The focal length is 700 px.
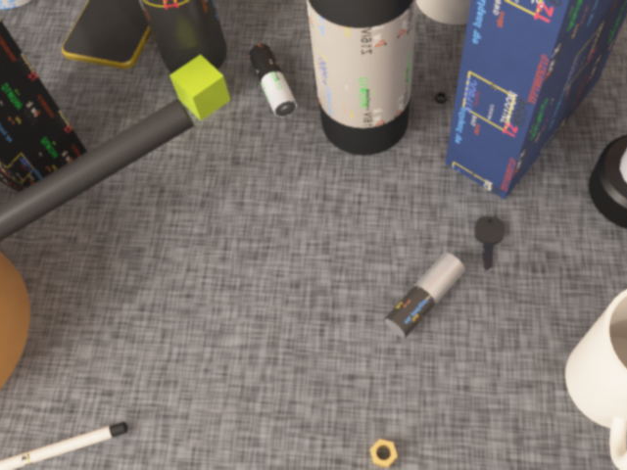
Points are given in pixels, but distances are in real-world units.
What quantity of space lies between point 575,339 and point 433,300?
0.107m

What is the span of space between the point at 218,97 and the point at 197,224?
0.120 m

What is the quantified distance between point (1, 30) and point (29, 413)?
269 mm

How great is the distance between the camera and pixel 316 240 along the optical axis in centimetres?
55.8

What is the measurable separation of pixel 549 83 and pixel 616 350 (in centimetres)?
19.7

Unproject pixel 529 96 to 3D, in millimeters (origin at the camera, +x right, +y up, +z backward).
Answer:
(140, 90, -448)

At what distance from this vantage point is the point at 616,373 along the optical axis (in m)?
0.405

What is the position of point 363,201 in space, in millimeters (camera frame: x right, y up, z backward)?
(41, 28, -571)

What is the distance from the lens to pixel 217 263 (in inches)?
21.88

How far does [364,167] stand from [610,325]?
8.99 inches

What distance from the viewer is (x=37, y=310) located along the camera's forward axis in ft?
1.804

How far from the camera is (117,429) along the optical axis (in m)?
0.494

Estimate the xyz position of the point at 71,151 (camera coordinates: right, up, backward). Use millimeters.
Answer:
(-204, 70, -595)

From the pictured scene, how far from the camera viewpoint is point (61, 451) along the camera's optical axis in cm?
49.2

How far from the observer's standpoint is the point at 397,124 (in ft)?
1.868

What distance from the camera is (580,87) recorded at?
0.552 m

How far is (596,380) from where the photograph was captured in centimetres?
43.5
